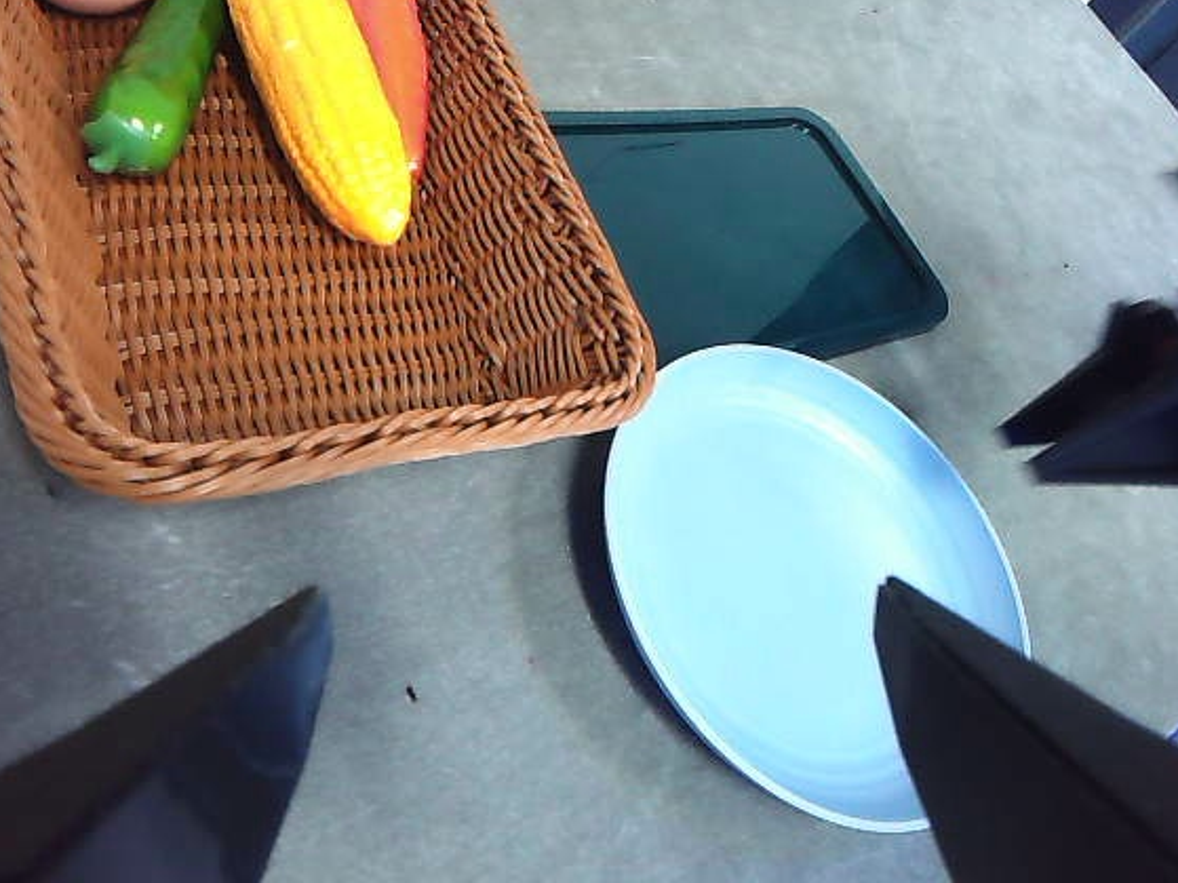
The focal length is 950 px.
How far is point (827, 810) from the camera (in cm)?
32.5
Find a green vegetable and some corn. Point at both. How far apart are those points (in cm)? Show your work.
Green vegetable: pixel (148, 102), depth ≈ 32.9 cm
Corn: pixel (306, 51), depth ≈ 35.8 cm
Difference in the image plane ≈ 5.2 cm
Depth difference = 35.8 - 32.9 = 2.9 cm
Straight-line distance = √(difference in the image plane² + depth difference²) = √(5.2² + 2.9²) = 6.0 cm
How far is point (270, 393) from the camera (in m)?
0.329
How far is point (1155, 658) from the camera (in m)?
0.480
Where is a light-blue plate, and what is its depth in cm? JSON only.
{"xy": [770, 492], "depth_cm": 41.6}
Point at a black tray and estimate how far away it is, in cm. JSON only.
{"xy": [751, 230], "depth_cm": 51.5}
